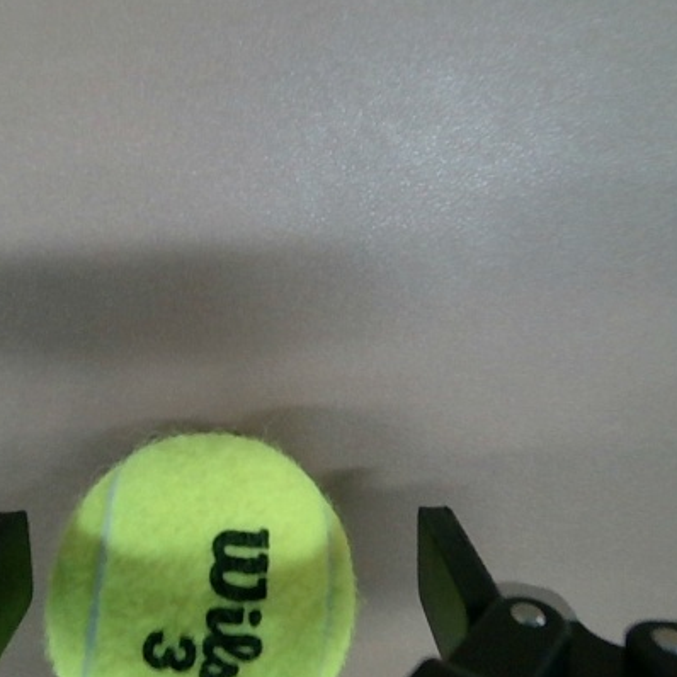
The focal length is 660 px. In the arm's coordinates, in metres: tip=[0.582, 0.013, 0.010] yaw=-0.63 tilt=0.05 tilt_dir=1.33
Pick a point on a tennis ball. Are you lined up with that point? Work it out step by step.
Tennis ball: at (204, 572)
Where the gripper would land: (224, 521)
Gap right in the picture: about -0.001 m
Gap up in the picture: about 0.007 m, after correcting for the viewing angle (in raw pixels, the point is below the landing spot)
Picture right, in the arm's axes = (cos(yaw), sin(yaw)) = (cos(-0.63), sin(-0.63)) = (0.808, -0.589)
Picture up, in the arm's axes = (-sin(yaw), cos(yaw)) = (0.589, 0.808)
Move = gap right * picture right + gap up * picture up = -0.001 * (0.808, -0.589) + 0.007 * (0.589, 0.808) = (0.003, 0.006) m
Target = tip + move = (0.582, 0.013) + (0.003, 0.006) = (0.585, 0.019) m
Length of the move = sqrt(0.003^2 + 0.006^2) = 0.007 m
Lined up (within 0.02 m)? 0.007 < 0.02, so yes
